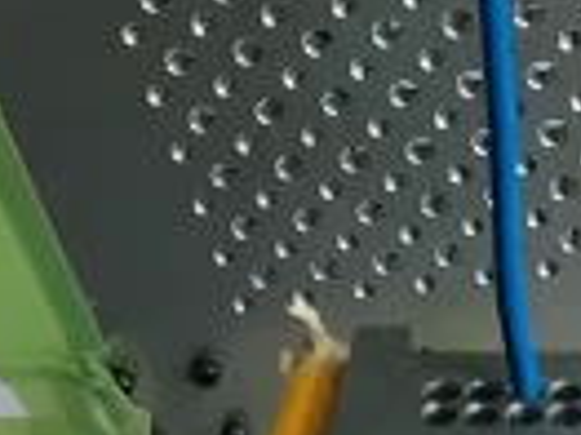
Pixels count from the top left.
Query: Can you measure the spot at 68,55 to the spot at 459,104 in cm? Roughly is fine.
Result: About 11 centimetres.
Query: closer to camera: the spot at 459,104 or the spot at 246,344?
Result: The spot at 459,104 is nearer.
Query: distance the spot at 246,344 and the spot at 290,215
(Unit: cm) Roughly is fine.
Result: I get 6 centimetres.
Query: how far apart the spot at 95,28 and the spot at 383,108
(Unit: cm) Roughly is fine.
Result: Roughly 8 centimetres.
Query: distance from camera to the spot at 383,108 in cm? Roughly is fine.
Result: 39 centimetres.
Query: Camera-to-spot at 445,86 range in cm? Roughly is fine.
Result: It's roughly 38 centimetres from the lens.
